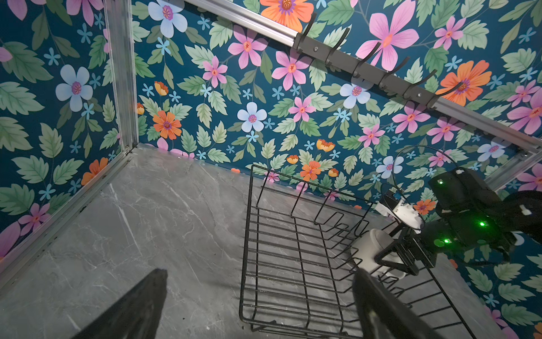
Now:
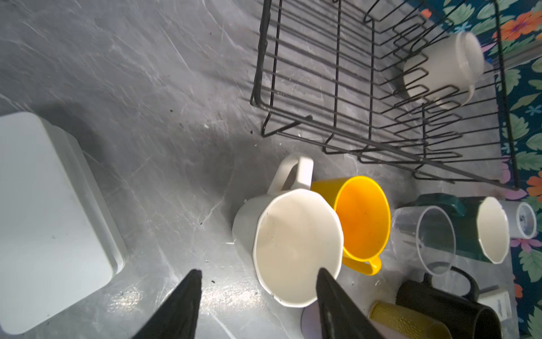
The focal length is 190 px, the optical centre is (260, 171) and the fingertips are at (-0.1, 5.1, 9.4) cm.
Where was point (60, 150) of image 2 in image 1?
out of view
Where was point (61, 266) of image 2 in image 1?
out of view
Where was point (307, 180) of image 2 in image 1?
out of view
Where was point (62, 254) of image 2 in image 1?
out of view
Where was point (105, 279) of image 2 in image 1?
out of view
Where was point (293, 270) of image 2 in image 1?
out of view
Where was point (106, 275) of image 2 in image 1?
out of view
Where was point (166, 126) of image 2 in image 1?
[178, 333]
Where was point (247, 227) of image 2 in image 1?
out of view
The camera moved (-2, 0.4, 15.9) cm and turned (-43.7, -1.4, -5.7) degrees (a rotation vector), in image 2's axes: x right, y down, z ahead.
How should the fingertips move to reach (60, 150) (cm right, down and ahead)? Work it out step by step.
Same point in image 1: out of view, so can't triangulate
Depth ≈ 15.6 cm
Right of the camera = (x - centre x) · depth / focal length = (60 - 260) · 15.6 / 190 = -16.4 cm
Down from the camera = (y - centre y) · depth / focal length = (150 - 171) · 15.6 / 190 = -1.7 cm
Offset = (right, down, depth) - fingertips = (-16.4, -1.7, 15.6) - (-0.1, 5.1, 9.4) = (-16.3, -6.8, 6.2) cm
If I closed now, would that point be between the fingertips? no
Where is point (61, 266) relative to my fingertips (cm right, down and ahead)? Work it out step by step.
Same point in image 1: out of view, so can't triangulate
Depth ≈ 14.1 cm
Right of the camera ≈ -14.9 cm
Down from the camera ≈ 6.7 cm
Offset = (right, down, depth) - fingertips = (-14.9, 6.7, 14.1) - (-0.1, 5.1, 9.4) = (-14.8, 1.6, 4.7) cm
If I closed now, would that point be between the fingertips? no
